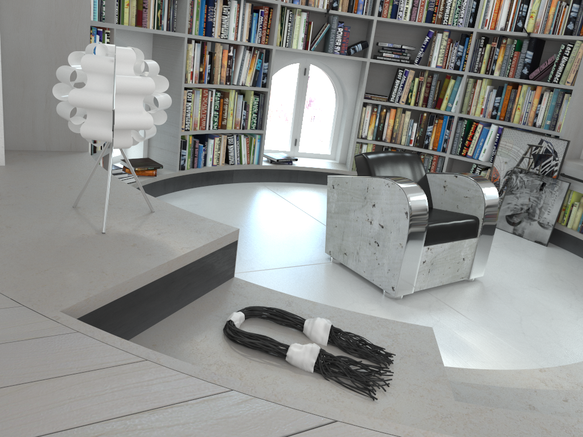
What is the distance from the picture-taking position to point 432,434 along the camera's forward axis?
0.84 meters

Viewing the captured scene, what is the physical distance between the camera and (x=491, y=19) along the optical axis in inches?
175

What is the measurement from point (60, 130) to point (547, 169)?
3718 millimetres

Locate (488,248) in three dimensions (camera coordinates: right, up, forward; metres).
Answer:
(1.25, -0.29, 3.20)

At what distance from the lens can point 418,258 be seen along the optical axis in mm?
2814

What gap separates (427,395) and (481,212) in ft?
6.84

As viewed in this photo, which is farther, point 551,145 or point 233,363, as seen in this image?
point 551,145

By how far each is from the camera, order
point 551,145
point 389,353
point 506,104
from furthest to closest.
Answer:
point 506,104 → point 551,145 → point 389,353

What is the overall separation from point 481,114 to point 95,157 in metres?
3.42

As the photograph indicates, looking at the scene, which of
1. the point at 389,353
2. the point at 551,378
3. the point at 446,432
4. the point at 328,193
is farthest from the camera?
the point at 328,193

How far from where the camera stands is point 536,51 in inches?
171

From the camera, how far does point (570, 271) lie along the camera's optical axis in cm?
366

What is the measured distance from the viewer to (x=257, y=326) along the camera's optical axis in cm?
142

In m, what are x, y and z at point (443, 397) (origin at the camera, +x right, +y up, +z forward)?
(0.37, -0.47, 1.22)

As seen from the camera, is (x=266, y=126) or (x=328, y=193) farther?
(x=266, y=126)

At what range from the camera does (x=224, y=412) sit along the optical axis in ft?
2.71

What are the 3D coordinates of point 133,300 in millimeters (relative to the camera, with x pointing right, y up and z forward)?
(-393, -242, 1255)

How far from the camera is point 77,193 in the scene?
1.77 meters

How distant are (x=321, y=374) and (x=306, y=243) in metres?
2.29

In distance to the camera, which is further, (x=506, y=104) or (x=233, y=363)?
(x=506, y=104)

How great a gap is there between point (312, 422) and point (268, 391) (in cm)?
10

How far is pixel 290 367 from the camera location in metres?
1.26

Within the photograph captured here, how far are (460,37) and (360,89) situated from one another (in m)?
1.02
